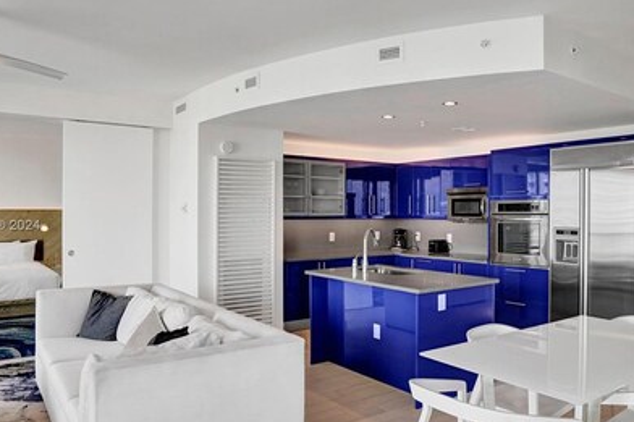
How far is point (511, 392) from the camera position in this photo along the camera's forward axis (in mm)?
4109

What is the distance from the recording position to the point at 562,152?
533 centimetres

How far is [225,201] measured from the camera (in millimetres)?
5273

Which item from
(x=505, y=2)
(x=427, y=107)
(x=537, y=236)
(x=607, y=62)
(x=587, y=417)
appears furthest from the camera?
(x=537, y=236)

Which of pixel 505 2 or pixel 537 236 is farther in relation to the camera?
pixel 537 236

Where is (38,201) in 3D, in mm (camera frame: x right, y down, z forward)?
(-4217, -137, 8257)

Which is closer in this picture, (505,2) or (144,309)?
(505,2)

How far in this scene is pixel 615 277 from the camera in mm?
4696

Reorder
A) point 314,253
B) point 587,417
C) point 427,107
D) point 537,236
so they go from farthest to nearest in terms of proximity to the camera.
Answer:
1. point 314,253
2. point 537,236
3. point 427,107
4. point 587,417

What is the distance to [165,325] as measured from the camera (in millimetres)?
3477

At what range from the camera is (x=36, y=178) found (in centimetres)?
822

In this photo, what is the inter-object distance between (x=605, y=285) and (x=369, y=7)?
3575 millimetres

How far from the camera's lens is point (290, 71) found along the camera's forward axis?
13.3ft

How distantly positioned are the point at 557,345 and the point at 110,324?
125 inches

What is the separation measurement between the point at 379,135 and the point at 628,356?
3.99 m

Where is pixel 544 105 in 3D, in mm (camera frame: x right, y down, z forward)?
(1843, -847, 4127)

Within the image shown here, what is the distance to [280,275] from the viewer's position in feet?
18.4

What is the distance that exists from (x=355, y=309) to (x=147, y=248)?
8.11ft

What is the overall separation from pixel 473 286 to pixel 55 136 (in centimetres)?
682

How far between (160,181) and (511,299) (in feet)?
13.5

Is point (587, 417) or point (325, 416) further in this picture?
point (325, 416)

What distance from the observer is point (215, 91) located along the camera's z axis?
490cm

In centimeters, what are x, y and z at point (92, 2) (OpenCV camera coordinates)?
(-126, -118, 309)
